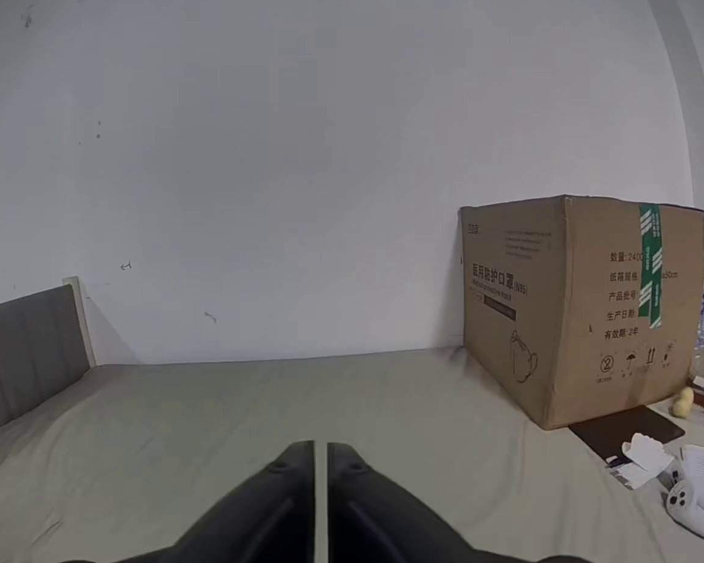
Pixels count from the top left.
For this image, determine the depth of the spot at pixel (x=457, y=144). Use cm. 114.0 centimeters.
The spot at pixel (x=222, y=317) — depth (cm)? 119.0 centimeters.
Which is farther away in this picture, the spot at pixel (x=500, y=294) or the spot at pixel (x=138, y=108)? The spot at pixel (x=138, y=108).
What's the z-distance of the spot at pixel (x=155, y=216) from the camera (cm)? 112.3 centimeters.
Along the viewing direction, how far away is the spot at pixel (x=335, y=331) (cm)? 121.8 centimeters.
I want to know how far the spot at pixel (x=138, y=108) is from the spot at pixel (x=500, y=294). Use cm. 140.3 centimeters.
